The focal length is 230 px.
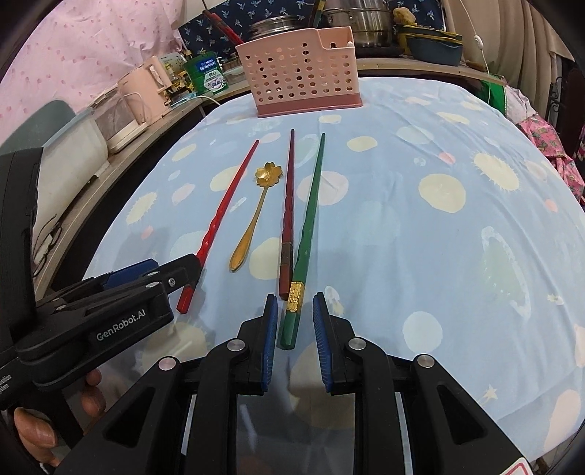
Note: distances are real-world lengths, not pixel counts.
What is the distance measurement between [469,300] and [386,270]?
0.058 m

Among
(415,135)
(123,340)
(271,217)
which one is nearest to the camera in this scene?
(123,340)

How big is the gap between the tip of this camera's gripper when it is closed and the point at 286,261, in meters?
0.034

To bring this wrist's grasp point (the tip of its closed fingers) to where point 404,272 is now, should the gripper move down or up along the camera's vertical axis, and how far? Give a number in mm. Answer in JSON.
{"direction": "up", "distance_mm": 20}

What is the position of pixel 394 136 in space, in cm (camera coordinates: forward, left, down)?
(22.1, -11.5, -12.5)

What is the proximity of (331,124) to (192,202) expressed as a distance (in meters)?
0.201

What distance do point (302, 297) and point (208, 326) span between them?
2.60 inches

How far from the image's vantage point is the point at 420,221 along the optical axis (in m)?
0.146

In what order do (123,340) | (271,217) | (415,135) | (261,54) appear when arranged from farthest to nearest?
(261,54)
(415,135)
(271,217)
(123,340)

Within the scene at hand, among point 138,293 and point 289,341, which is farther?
point 289,341

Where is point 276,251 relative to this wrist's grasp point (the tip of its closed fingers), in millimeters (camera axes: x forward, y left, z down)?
(32, 14, -32)

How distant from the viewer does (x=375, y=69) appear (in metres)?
0.493

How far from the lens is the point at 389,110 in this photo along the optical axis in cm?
27.2

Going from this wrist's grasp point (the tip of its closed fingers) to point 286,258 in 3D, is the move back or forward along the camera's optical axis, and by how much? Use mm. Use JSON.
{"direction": "forward", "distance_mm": 23}

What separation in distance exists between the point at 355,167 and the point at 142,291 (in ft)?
0.641

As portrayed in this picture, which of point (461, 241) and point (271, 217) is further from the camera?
point (271, 217)

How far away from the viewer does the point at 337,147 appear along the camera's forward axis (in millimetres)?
228

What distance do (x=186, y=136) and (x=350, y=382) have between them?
1.665 feet

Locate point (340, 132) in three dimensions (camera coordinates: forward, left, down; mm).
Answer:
(249, -57, -138)

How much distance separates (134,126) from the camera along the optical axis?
0.531 meters

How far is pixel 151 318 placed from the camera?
0.080 metres

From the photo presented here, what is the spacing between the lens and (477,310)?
0.097 metres

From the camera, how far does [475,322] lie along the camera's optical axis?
0.306 ft

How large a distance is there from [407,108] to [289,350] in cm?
35.5

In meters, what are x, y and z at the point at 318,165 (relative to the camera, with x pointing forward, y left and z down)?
(0.212, -0.024, -0.079)

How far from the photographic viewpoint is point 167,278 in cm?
12.0

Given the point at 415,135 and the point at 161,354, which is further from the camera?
the point at 415,135
